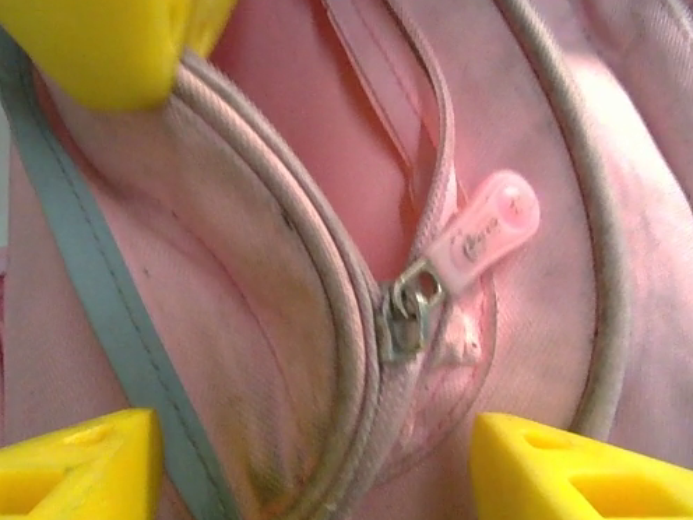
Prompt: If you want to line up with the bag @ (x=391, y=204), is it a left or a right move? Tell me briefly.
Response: Right, that's it.

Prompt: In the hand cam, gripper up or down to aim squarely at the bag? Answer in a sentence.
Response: Go up.

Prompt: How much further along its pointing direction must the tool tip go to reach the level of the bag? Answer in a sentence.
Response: I'd say 0.037 meters.

